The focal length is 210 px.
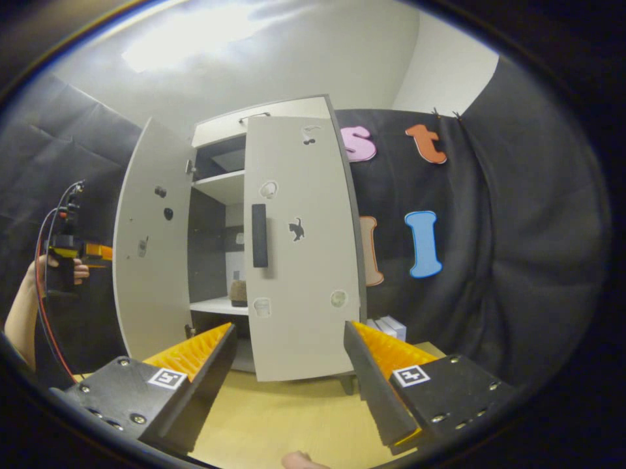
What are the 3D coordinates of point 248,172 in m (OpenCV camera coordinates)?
(-0.141, -0.158, 0.427)

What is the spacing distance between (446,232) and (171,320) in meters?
1.067

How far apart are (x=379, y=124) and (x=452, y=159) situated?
41.6 centimetres

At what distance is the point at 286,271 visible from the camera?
1.377 feet

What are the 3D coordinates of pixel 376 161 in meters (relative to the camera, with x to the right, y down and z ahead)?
(0.293, -0.369, 0.857)

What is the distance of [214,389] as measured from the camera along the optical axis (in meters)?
0.074

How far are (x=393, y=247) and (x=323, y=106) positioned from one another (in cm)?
65.9

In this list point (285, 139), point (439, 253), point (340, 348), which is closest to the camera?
point (340, 348)

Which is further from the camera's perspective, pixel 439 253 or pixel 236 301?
pixel 439 253

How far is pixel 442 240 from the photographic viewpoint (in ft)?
2.572

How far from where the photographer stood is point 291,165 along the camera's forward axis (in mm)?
467

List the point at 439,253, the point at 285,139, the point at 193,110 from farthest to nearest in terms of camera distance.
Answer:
the point at 193,110
the point at 439,253
the point at 285,139

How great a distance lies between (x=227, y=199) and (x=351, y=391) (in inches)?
34.89

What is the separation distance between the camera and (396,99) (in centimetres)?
160.4

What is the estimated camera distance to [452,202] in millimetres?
791

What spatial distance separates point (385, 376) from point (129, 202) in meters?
0.535

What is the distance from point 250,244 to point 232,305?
26.9 centimetres

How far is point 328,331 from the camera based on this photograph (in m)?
0.416

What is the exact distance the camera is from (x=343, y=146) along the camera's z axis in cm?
53.3

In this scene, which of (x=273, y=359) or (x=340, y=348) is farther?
(x=340, y=348)

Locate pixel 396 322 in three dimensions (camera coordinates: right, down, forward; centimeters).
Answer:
(25.9, 29.5, 53.8)

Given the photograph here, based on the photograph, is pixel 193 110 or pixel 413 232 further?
pixel 193 110

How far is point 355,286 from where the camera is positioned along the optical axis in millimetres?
457
